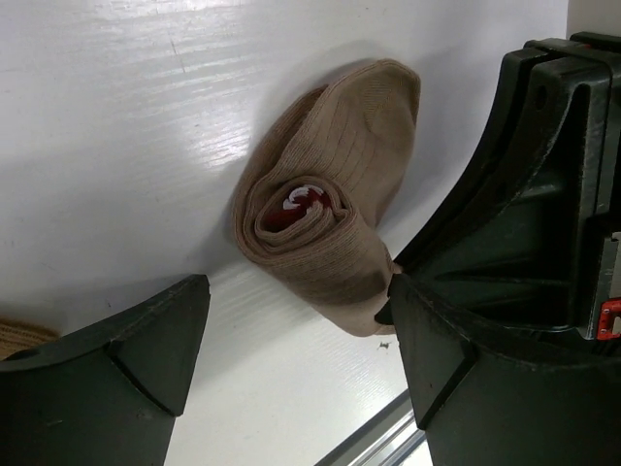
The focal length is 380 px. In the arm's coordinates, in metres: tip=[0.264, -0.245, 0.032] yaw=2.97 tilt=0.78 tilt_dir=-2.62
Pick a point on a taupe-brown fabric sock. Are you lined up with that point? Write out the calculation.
Taupe-brown fabric sock: pixel (342, 145)
Spot straight below the gripper: (298, 279)
Gap right in the picture ≈ 0.036 m
Gap up in the picture ≈ 0.046 m
Picture right, in the arm's axes = (cos(yaw), sin(yaw)) = (cos(2.97), sin(2.97)) = (-0.985, 0.171)
Picture up, in the arm's axes = (-sin(yaw), cos(yaw)) = (-0.171, -0.985)
Move = gap right × picture right + gap up × picture up = 0.036 × (-0.985, 0.171) + 0.046 × (-0.171, -0.985) = (-0.043, -0.039) m
New position = tip + move = (0.264, -0.245) + (-0.043, -0.039) = (0.221, -0.284) m
Length of the move = √((-0.043)² + (-0.039)²) = 0.058 m
Lined up (within 0.02 m)? 0.058 ≥ 0.02, so no
